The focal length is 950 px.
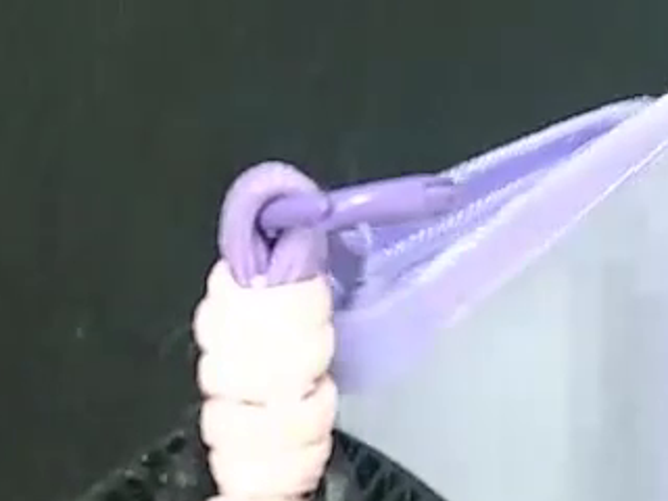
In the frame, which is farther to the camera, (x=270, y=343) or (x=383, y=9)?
(x=383, y=9)

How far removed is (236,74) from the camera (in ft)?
0.86

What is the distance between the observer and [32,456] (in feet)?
0.78

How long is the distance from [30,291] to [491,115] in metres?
0.14

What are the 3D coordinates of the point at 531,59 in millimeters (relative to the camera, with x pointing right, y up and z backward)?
(58, 56, -284)

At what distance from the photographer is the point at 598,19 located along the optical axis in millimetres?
290

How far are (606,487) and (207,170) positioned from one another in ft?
0.47

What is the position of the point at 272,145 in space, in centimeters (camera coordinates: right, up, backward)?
(-1.7, 2.9, -26.2)

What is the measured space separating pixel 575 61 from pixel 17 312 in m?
0.17

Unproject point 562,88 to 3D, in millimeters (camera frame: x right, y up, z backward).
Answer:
(67, 48, -285)

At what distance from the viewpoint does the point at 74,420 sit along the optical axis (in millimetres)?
242

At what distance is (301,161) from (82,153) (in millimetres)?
59

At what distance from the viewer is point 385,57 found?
272 millimetres

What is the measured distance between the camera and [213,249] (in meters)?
0.26

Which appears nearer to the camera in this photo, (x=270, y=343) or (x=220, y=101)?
(x=270, y=343)

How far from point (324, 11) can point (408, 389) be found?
4.23 inches

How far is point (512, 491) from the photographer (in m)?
0.26

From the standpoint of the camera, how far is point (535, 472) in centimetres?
26.2

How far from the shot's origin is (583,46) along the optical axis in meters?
0.29

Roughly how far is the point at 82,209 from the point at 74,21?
4.9cm

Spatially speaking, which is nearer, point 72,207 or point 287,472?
point 287,472
